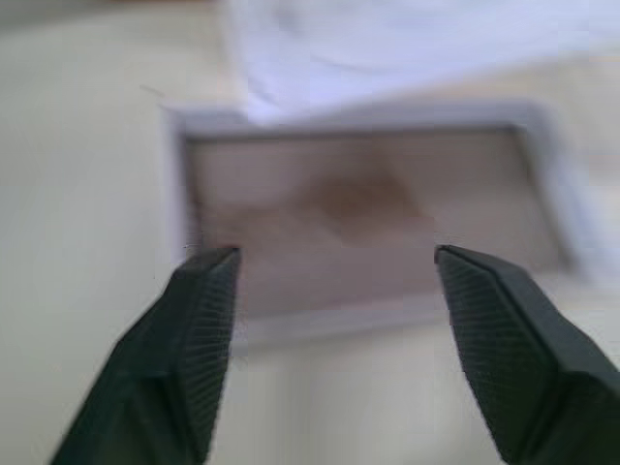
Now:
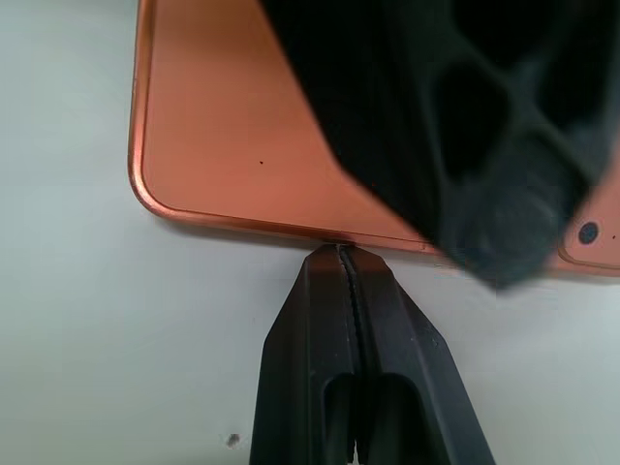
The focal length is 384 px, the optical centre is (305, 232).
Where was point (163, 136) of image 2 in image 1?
out of view
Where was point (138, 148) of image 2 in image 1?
out of view
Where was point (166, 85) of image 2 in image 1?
out of view
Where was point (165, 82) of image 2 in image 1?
out of view
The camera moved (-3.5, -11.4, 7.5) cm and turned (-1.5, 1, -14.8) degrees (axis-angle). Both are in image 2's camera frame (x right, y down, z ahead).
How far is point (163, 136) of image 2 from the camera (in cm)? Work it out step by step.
In image 1: out of view, so can't triangulate
Estimated depth ≈ 8.3 cm
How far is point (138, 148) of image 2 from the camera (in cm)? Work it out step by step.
In image 1: out of view, so can't triangulate
Estimated depth ≈ 8.3 cm
